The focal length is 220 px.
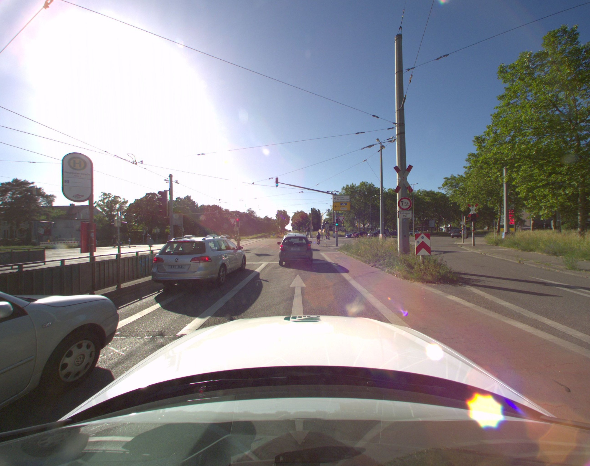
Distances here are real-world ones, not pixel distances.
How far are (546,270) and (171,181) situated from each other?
51.1 ft

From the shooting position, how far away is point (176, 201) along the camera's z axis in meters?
61.8

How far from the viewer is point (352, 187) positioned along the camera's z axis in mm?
72874

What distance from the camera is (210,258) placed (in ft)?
20.1

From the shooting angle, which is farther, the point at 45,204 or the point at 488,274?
the point at 45,204

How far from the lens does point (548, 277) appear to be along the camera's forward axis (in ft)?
24.3

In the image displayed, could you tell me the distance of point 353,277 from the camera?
770 centimetres

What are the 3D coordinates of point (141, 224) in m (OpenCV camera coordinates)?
(-47.63, -2.04, 66.79)

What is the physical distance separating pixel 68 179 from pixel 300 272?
7.18m

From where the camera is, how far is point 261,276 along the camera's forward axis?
8102 millimetres

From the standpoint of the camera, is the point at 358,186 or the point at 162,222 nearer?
the point at 162,222

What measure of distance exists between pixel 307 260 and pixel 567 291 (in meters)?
7.93

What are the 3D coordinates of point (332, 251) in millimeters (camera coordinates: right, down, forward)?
(2859, 1630, 18714)

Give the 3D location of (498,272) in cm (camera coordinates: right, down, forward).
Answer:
(751, 153, 831)

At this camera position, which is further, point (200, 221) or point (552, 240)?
point (200, 221)

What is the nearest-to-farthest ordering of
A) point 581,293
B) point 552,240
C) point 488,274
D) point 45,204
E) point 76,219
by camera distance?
1. point 581,293
2. point 488,274
3. point 552,240
4. point 45,204
5. point 76,219

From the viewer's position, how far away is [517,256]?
39.9 ft

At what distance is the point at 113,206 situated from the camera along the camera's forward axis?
60014 millimetres

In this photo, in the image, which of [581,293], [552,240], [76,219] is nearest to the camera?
[581,293]

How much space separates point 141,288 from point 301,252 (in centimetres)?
608

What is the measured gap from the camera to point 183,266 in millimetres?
5845

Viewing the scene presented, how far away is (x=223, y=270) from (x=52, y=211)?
91.4 meters

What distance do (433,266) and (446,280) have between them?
2.97ft
